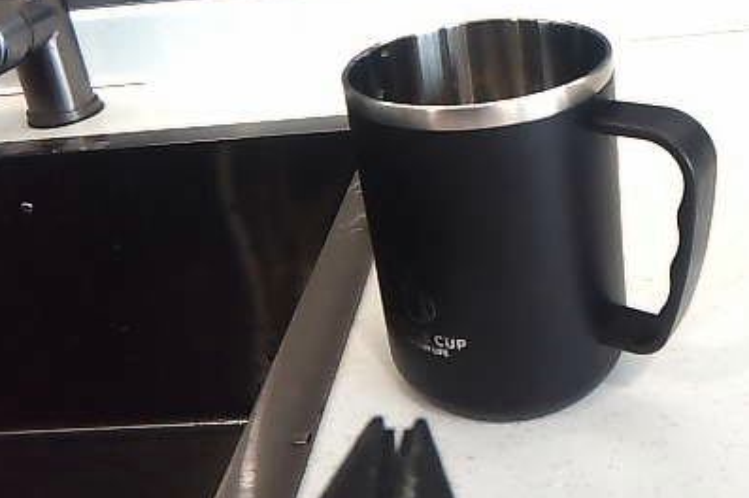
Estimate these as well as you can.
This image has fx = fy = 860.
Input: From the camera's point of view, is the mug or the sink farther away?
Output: The sink is further.
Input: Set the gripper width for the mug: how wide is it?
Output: Close to 10 cm.
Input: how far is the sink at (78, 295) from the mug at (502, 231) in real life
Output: Around 40 cm, point to point.
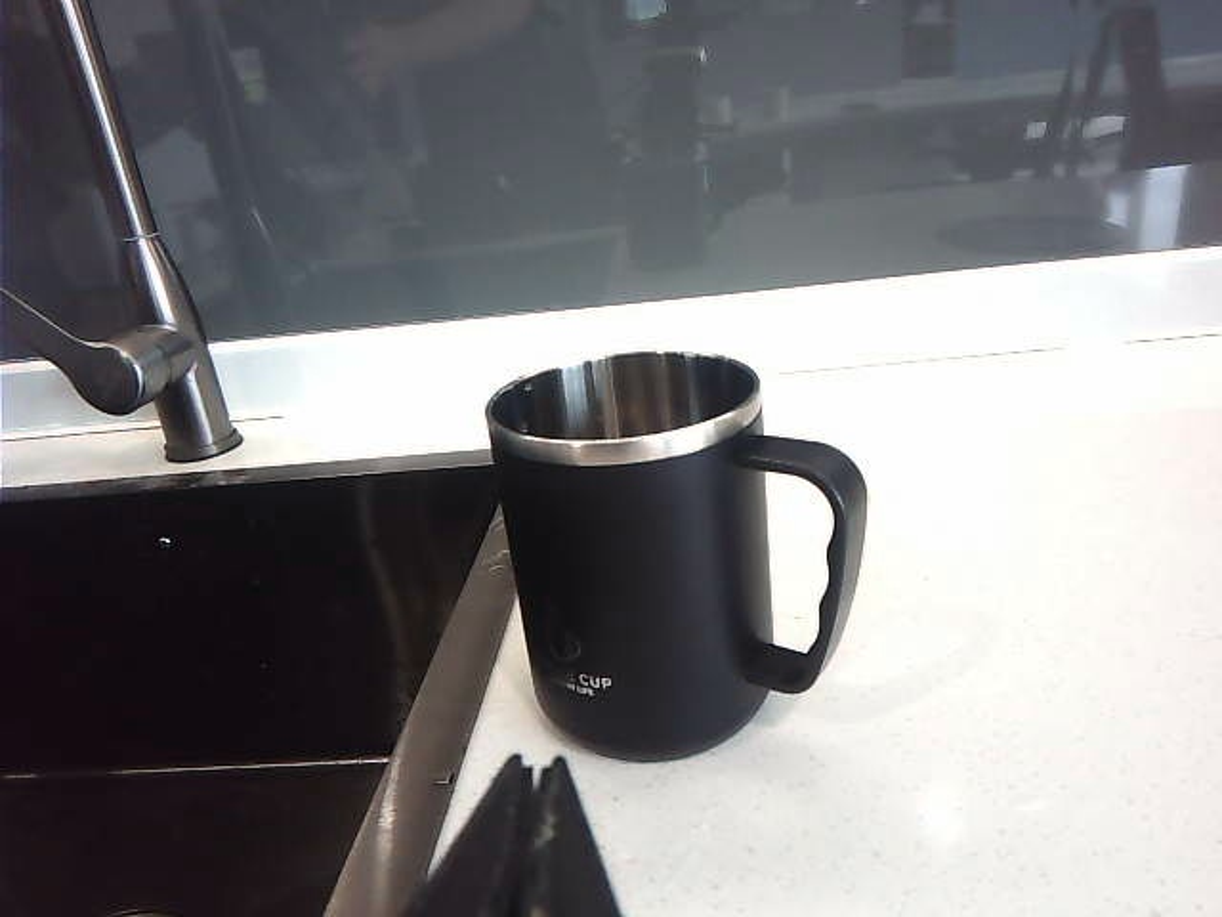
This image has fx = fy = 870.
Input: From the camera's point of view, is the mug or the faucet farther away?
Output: The faucet is further.
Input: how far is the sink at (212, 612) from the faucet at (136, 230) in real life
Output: Around 24 cm, point to point.
